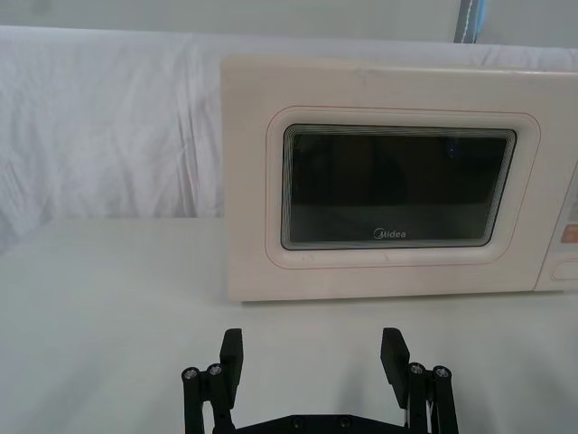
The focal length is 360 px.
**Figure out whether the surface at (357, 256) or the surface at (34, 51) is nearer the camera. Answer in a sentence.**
Pretty sure it's the surface at (357, 256).

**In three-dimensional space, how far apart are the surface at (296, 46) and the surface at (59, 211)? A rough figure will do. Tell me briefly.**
Estimated: 21 inches.

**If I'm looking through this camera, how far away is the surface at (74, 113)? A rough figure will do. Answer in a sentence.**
The surface at (74, 113) sits about 25 inches away.

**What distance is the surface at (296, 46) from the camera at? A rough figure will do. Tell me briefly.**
24 inches, roughly.

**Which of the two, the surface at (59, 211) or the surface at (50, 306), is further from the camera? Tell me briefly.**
Looks like the surface at (59, 211).

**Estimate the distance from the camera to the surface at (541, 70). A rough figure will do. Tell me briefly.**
13 inches.

